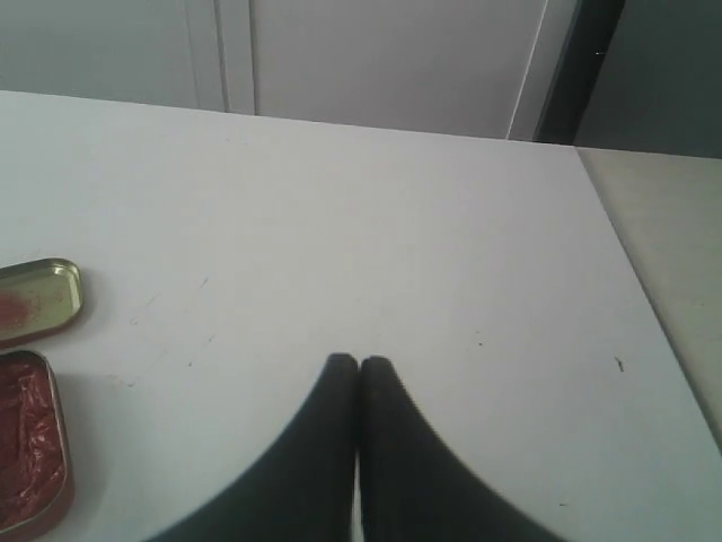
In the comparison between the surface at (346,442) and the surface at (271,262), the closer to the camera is the surface at (346,442).
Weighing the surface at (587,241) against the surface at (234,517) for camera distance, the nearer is the surface at (234,517).
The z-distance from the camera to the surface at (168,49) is 776 millimetres.
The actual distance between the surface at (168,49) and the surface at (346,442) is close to 795 millimetres.
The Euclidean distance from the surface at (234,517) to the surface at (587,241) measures 564 millimetres.
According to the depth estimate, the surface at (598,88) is 753 millimetres from the camera.
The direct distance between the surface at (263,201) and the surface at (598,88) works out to 481 millimetres.
